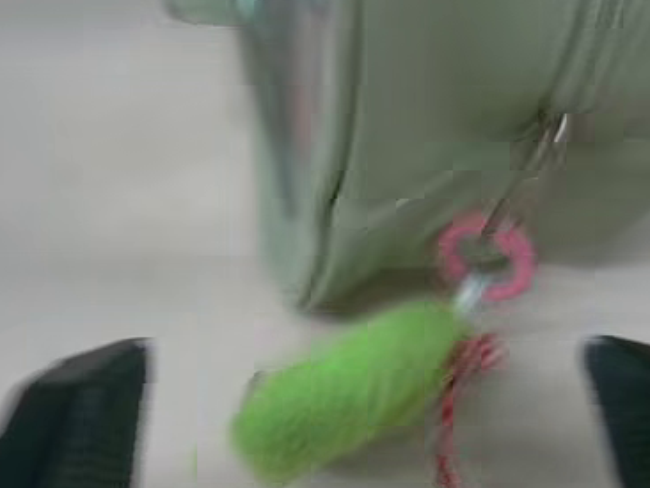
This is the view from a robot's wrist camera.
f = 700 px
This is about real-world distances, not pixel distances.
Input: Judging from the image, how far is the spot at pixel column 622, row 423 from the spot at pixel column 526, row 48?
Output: 2.4 inches
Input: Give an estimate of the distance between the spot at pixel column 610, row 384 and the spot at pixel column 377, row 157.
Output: 2.4 inches
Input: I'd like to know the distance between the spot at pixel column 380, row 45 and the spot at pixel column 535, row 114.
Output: 1.4 inches
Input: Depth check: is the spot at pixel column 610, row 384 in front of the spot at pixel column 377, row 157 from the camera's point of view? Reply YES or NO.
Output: YES
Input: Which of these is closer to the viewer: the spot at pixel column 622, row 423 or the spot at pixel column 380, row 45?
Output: the spot at pixel column 622, row 423
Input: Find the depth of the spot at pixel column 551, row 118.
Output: 5.2 inches
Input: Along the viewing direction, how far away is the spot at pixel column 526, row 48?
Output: 4.7 inches
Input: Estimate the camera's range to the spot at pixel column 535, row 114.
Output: 5.2 inches
